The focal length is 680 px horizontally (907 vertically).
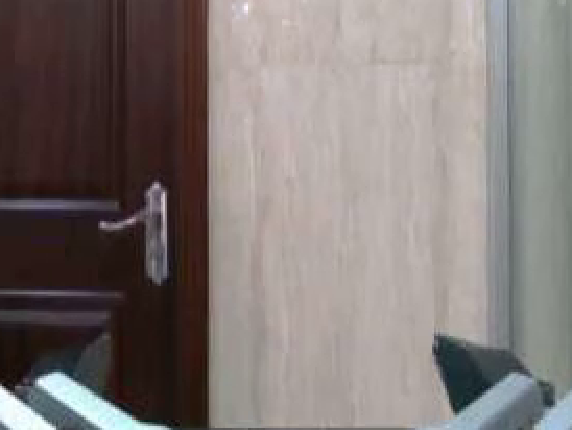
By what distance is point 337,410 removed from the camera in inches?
49.98

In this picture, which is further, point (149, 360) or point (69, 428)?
point (149, 360)

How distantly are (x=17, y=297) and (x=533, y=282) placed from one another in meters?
1.00

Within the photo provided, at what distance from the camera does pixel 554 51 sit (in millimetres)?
1227

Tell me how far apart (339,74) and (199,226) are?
1.108ft

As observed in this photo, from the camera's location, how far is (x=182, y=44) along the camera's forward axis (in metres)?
1.24

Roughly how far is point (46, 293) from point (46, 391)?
1.29 metres

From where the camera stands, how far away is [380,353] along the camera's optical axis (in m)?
1.27

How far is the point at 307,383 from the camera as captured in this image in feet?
4.17

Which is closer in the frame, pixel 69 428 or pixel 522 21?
pixel 69 428

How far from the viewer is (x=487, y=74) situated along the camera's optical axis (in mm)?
1262

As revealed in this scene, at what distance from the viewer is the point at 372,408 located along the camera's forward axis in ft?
4.17

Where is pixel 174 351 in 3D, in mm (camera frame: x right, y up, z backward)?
(-209, -186, -1249)

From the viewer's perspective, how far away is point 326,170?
4.150 ft

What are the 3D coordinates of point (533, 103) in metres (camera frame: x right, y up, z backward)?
(0.439, 0.153, -1.227)

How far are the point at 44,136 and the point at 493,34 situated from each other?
0.90 m

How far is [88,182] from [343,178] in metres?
0.52

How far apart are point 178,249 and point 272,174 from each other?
0.20 m

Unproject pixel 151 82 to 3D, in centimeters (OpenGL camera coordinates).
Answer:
(-28.0, 20.6, -135.4)

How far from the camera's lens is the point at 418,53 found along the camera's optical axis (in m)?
1.26
